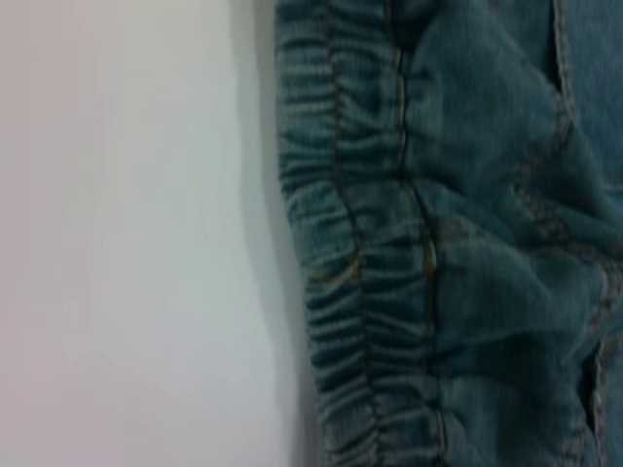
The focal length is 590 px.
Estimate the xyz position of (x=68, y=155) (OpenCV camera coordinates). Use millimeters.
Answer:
(-63, -22, 160)

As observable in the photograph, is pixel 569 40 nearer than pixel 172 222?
No

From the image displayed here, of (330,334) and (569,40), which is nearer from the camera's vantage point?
(330,334)

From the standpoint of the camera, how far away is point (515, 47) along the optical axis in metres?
0.219

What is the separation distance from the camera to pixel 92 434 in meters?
0.158

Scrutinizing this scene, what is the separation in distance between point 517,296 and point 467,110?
6.5cm

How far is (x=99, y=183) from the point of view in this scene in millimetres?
163

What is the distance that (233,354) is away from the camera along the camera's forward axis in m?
0.177

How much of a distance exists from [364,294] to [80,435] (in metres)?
0.092

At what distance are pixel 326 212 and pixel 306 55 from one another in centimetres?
5.0

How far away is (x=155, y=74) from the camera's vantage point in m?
0.172

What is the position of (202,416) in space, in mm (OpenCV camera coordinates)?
(-29, 52, 172)

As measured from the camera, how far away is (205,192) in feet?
0.579

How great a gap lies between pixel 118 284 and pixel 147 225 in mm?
18

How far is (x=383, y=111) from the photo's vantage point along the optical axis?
0.633 feet

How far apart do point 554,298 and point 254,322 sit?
0.106 meters

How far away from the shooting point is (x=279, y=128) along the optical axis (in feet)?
0.616

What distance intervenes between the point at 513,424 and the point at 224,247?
0.405 feet

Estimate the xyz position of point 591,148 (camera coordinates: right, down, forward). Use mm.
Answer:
(116, -36, 243)

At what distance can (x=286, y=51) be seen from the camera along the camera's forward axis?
18.9 cm
